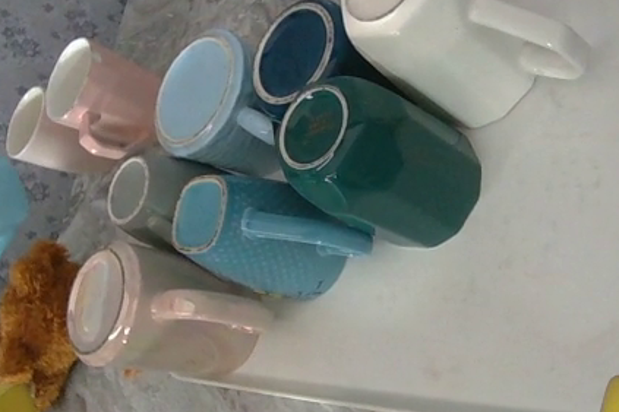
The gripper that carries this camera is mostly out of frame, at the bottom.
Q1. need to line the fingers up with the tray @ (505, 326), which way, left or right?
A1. Confirmed: right.

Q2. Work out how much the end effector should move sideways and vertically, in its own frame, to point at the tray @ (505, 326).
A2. Go 10.6 centimetres right and 13.1 centimetres down.

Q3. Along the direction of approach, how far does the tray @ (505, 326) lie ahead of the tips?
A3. Still 18.5 centimetres.

